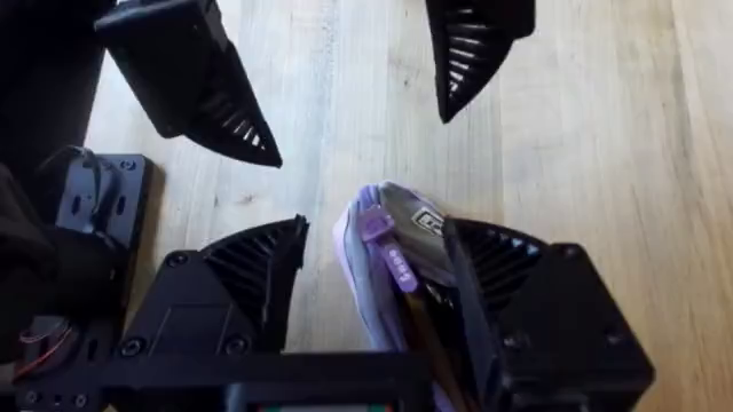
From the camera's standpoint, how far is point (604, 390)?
100 mm

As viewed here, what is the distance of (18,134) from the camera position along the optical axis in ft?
1.186

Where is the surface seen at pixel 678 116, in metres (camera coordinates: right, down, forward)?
(0.231, -0.064, 0.315)

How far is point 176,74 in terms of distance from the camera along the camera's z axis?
0.173m

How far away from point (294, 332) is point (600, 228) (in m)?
0.233

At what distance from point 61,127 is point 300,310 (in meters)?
0.271

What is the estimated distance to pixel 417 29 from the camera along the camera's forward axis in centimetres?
36.3

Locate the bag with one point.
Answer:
(394, 258)

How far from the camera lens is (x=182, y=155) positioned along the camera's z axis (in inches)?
14.00

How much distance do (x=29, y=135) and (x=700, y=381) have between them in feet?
1.783

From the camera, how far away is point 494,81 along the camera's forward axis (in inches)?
13.42

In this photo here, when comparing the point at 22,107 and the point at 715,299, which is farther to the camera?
the point at 22,107

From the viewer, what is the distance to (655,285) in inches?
11.27

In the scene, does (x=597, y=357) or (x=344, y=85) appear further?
(x=344, y=85)

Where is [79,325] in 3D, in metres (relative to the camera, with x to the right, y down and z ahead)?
(-0.219, 0.094, 0.314)

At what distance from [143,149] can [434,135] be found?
0.814 feet

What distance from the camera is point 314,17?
0.378m

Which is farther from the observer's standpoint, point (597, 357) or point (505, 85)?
point (505, 85)
